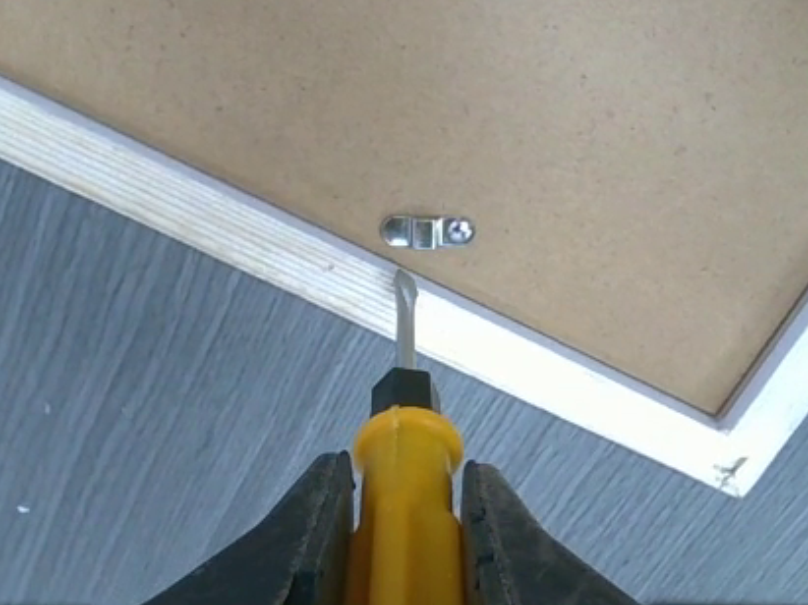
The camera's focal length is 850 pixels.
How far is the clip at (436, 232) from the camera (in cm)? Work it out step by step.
Physical span ~ 2.4 cm
Edges: (380, 232), (474, 232)
Span in pixels = 474 - 380 = 94 px
Distance from the camera = focal length * physical span / span in pixels = 850 * 2.4 / 94 = 21.7 cm
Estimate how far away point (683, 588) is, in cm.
26.9
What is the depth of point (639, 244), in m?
0.215
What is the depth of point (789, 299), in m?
0.223
